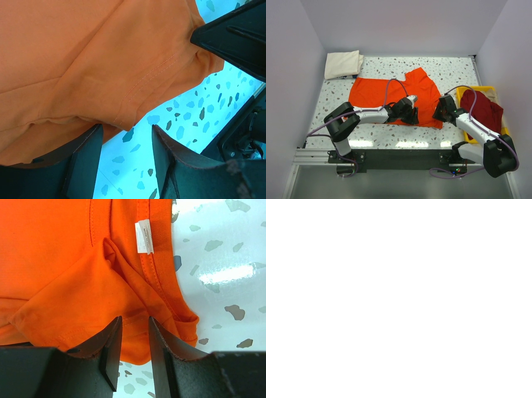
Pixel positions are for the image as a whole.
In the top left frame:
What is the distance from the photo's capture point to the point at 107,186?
18.7 centimetres

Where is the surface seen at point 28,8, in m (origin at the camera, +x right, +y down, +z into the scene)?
(-0.078, -0.067, 0.116)

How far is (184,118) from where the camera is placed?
0.762 feet

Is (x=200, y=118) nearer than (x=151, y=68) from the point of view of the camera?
No

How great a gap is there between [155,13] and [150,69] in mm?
55

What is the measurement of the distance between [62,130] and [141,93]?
83 mm

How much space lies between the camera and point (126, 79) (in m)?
0.157

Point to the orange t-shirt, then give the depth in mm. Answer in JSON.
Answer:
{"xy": [124, 112], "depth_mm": 150}

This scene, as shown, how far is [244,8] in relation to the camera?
0.400 feet

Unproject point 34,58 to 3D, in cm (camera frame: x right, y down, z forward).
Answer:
(-7.9, -3.4, 12.5)

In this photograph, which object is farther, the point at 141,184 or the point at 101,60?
the point at 141,184

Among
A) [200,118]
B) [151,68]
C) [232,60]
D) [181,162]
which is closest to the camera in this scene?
[181,162]

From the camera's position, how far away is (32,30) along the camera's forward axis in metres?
0.121

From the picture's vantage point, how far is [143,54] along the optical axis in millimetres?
162

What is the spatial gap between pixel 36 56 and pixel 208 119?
24.8cm

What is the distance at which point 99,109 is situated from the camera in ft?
0.435

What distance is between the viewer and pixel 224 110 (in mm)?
282

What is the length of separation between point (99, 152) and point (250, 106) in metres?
0.319
